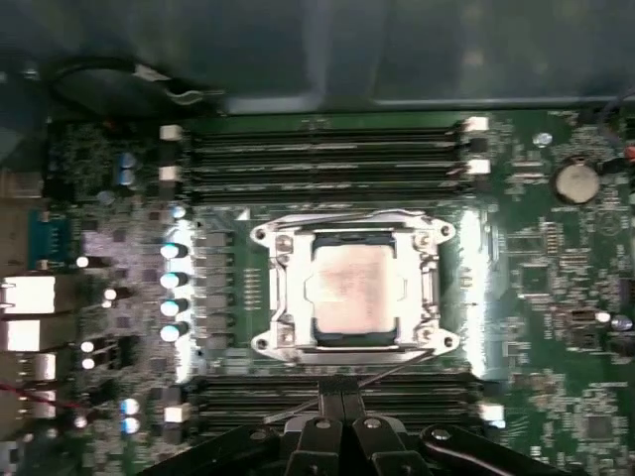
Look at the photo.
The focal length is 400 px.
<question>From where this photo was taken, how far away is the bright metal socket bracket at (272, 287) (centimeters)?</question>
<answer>19.8 centimeters.</answer>
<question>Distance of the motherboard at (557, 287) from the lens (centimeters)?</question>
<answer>19.8 centimeters.</answer>
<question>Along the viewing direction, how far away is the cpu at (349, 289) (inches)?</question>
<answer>7.6 inches.</answer>
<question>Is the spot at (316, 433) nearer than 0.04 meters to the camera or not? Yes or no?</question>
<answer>No.</answer>
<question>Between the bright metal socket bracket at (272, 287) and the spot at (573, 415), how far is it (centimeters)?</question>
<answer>16.4 centimeters.</answer>
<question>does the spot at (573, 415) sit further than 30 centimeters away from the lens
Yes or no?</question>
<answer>No.</answer>
